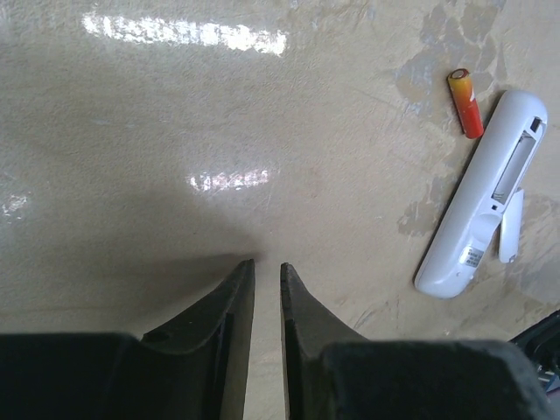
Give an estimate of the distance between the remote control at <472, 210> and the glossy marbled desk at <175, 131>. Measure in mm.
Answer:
183 millimeters
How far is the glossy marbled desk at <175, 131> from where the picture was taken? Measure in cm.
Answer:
12.2 centimeters
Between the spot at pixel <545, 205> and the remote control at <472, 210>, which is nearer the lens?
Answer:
the remote control at <472, 210>
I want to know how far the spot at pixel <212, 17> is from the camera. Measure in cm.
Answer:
11.6 centimeters
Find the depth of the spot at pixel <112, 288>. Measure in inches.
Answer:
5.1 inches
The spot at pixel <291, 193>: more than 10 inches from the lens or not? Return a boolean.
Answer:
false
